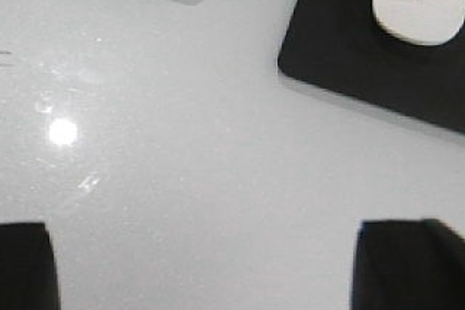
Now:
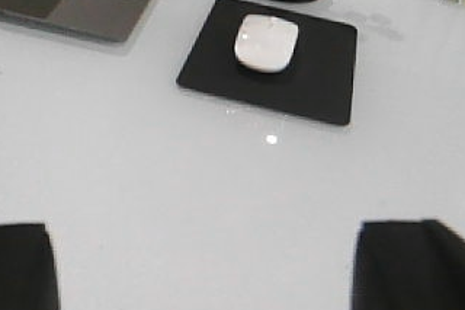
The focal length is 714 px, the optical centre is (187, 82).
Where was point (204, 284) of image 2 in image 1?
out of view
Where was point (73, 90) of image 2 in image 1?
[117, 89]
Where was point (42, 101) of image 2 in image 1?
[70, 113]
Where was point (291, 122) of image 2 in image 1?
[456, 150]
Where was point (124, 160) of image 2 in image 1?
[193, 245]
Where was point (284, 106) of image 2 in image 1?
[445, 114]
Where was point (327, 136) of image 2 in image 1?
out of view
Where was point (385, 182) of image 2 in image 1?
out of view
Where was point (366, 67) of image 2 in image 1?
out of view
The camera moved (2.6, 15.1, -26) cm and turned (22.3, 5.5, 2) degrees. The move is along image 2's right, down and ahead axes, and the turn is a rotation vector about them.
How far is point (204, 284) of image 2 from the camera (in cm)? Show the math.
Match in image 1: out of view, so can't triangulate
Depth ≈ 47.1 cm
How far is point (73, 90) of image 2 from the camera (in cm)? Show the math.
Match in image 1: (117, 89)
Lens distortion: small
Without the rotation = (117, 89) rotated by (-22.3, -5.5, -2) degrees = (42, 390)
Shift in y = 390 − 90 = 300 px
Pixels from centre = 390 − 82 = 308 px
Depth = (focal length × move down − pixels from centre × move ahead) / shift = (714 × 15.1 − 308 × (-26)) / 300 = (10781.4 − (-8008)) / 300 = 18789.4 / 300 = 62.6 cm
